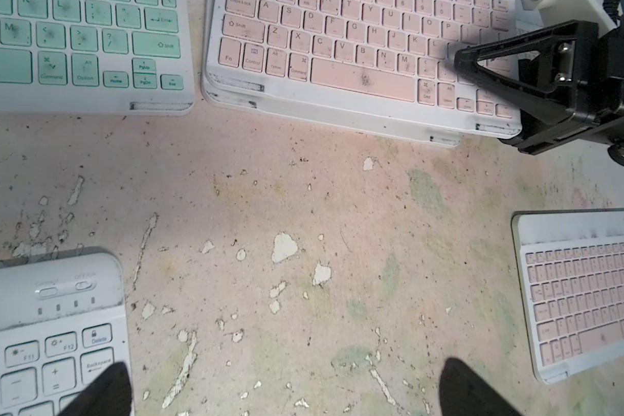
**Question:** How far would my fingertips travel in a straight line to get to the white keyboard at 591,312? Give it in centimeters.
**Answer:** 43.4

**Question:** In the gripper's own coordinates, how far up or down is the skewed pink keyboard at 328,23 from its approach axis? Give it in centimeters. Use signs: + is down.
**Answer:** -5.7

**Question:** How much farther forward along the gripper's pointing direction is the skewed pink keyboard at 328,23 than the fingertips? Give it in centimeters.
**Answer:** 21.2

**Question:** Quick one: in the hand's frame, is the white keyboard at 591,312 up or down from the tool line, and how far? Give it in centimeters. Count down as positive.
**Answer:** 21.4

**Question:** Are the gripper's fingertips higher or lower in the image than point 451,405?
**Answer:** higher

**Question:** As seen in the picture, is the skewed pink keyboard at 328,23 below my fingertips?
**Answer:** no

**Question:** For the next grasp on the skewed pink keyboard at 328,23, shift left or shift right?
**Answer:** right

